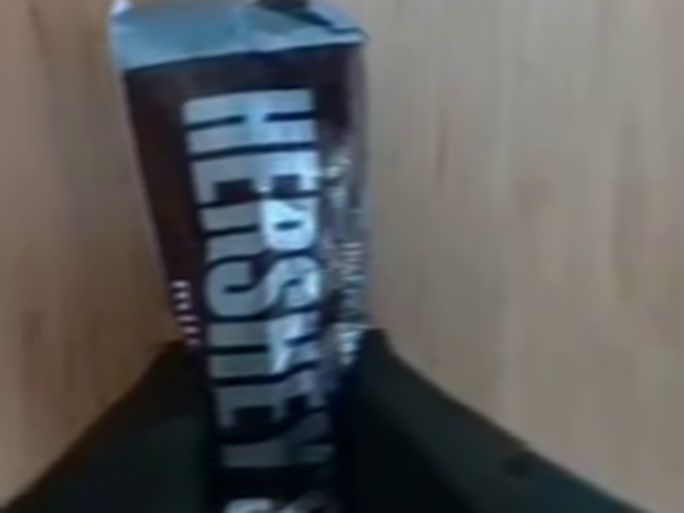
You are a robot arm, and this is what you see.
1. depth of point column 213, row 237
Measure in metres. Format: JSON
{"value_m": 0.077}
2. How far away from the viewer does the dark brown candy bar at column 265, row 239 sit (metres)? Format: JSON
{"value_m": 0.078}
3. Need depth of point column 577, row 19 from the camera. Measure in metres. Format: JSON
{"value_m": 0.085}
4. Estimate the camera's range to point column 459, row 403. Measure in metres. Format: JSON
{"value_m": 0.088}
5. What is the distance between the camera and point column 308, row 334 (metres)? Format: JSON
{"value_m": 0.081}
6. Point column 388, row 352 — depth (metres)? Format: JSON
{"value_m": 0.093}
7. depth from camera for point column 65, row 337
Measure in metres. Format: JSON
{"value_m": 0.084}
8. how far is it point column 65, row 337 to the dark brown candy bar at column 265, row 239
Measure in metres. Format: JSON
{"value_m": 0.025}
